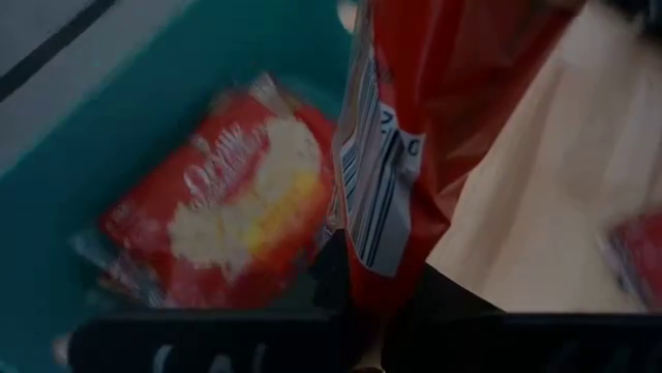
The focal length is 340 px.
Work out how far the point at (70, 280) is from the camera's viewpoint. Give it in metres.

Somewhere near 0.187 m.

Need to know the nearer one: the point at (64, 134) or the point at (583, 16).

The nearer one is the point at (64, 134).

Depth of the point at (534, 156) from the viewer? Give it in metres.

About 0.334 m from the camera.

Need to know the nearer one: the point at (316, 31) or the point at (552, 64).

The point at (316, 31), by the look of it.

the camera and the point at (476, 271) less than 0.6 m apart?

Yes

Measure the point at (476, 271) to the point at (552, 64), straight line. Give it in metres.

It's about 0.255 m.

